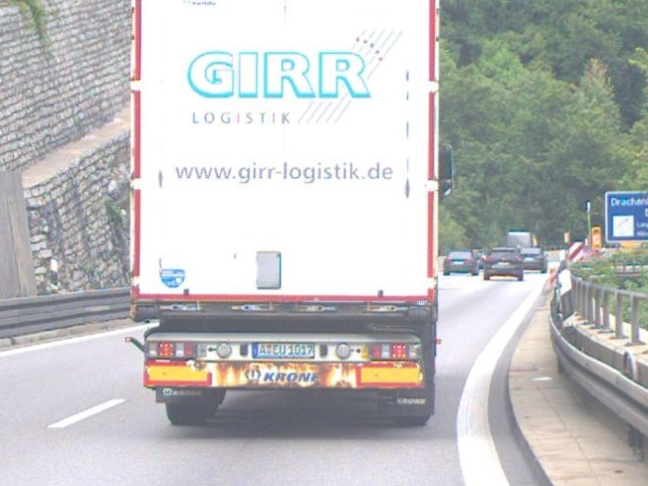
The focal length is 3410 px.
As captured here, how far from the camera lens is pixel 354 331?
102 ft

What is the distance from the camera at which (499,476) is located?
24120 millimetres

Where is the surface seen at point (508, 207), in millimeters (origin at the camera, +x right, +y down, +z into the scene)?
(1472, -279, 27375)

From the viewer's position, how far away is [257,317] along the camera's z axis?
27.5 meters

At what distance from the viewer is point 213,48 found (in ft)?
89.9

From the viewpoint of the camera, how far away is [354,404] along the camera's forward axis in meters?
29.2

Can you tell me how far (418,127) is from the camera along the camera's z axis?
27.3 meters

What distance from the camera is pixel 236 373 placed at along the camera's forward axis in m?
27.5

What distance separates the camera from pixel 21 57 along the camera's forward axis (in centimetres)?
6953

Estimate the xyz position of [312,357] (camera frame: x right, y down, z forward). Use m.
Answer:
(-0.10, 0.92, 27.75)

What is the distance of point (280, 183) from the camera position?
27.4m
